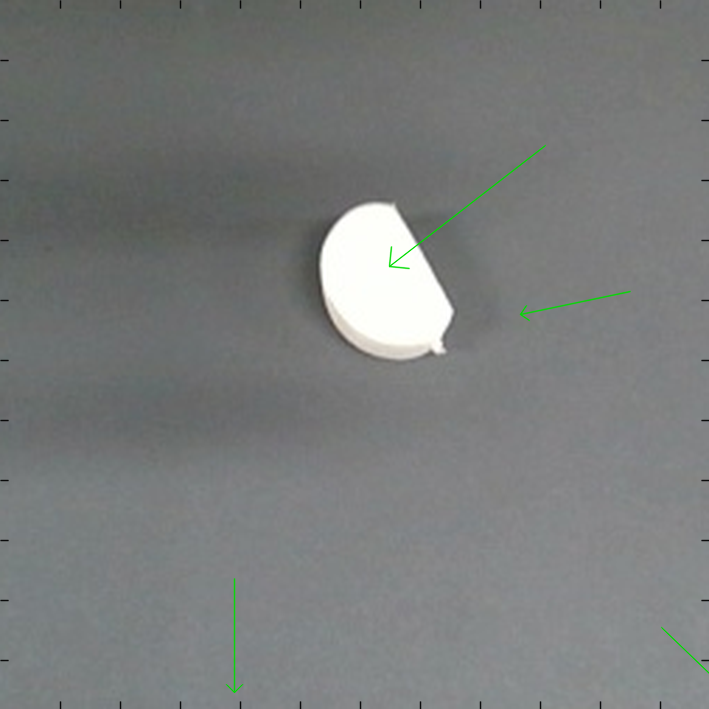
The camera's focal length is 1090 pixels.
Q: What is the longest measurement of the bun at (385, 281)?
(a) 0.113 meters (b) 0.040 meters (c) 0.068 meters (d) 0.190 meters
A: c
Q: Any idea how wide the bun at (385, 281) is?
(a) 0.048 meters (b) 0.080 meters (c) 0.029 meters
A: a
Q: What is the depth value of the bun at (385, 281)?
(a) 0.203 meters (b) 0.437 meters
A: b
